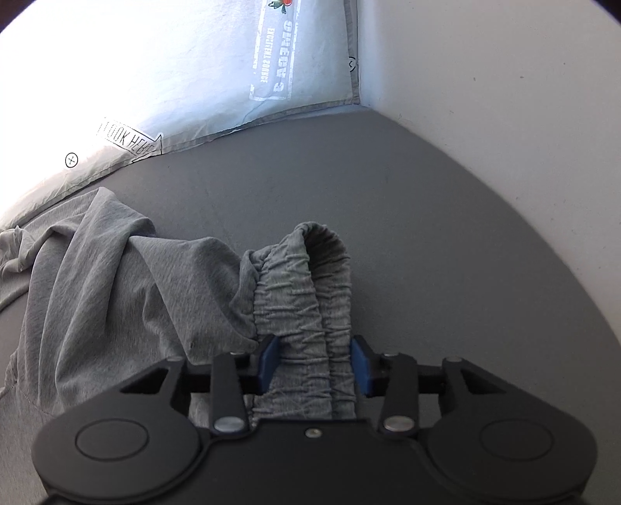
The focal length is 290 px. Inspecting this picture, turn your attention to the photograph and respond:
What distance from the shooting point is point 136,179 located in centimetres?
34.7

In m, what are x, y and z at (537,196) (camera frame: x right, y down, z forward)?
(0.207, -0.068, 0.206)

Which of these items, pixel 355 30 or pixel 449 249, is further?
pixel 355 30

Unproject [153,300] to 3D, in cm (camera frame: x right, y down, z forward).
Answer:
(-11.3, 2.1, 17.9)

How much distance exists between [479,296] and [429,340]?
5.7 cm

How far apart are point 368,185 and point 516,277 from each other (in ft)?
0.568

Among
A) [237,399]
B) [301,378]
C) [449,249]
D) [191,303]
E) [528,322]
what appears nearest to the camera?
[237,399]

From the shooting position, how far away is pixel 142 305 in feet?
0.591

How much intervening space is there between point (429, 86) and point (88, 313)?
0.417 meters

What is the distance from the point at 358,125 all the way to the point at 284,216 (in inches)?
8.57

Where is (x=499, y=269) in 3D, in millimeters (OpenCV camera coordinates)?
(154, 0, 209)

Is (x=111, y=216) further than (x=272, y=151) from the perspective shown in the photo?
No

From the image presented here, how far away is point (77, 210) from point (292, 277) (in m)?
0.391

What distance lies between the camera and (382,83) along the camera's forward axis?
0.366 metres

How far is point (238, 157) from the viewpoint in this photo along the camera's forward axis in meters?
0.352

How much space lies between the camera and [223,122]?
0.392 m

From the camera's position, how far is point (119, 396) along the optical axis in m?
0.057

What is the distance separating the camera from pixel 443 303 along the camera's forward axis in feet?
0.648

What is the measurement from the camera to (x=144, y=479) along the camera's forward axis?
35 millimetres

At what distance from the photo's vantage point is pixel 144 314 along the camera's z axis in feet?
0.575

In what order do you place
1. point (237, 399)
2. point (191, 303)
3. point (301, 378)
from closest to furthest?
point (237, 399)
point (301, 378)
point (191, 303)

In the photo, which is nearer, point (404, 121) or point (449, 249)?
point (449, 249)

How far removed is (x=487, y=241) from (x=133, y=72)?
1.673 feet
